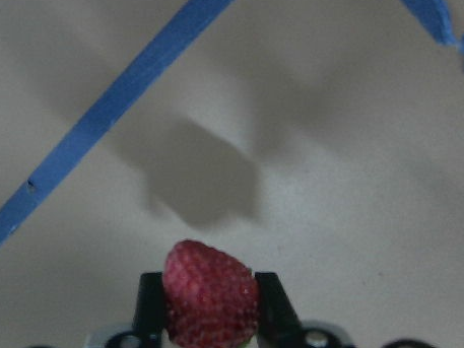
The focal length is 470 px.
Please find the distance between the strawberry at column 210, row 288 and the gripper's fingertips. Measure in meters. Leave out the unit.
0.03

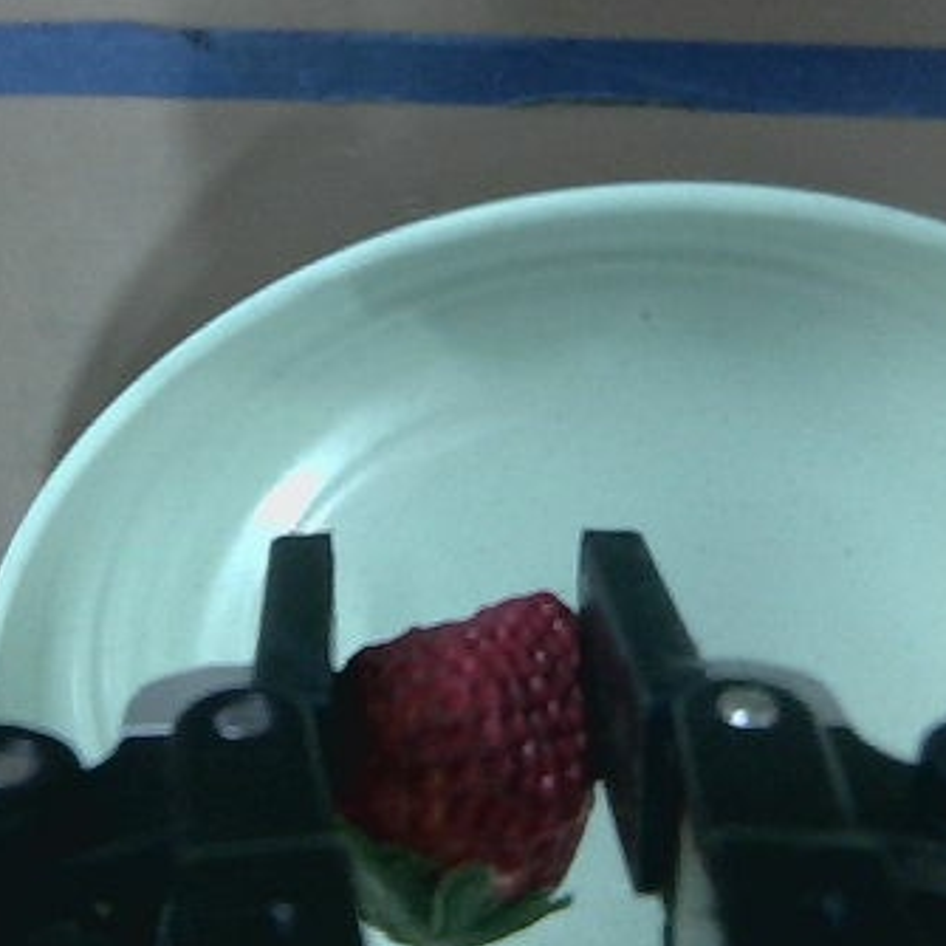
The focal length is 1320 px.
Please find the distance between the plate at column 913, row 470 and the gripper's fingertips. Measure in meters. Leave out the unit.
0.08

